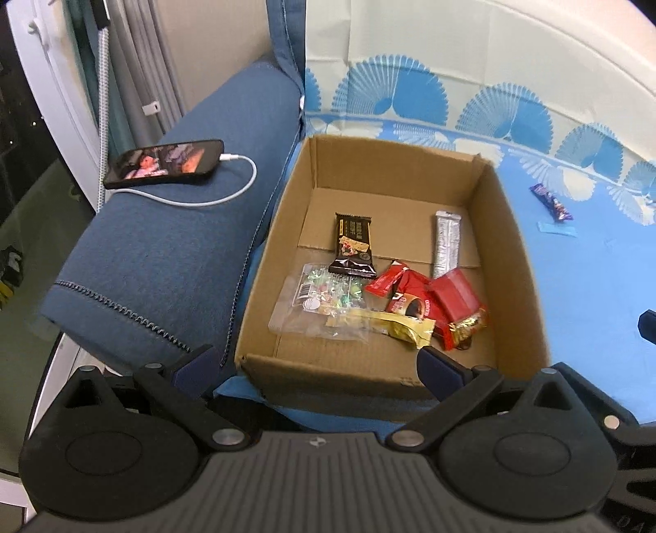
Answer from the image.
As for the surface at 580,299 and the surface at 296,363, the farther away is the surface at 580,299.
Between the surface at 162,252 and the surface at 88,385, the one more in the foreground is the surface at 88,385.
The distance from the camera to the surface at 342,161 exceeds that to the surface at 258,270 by 16.9 cm.
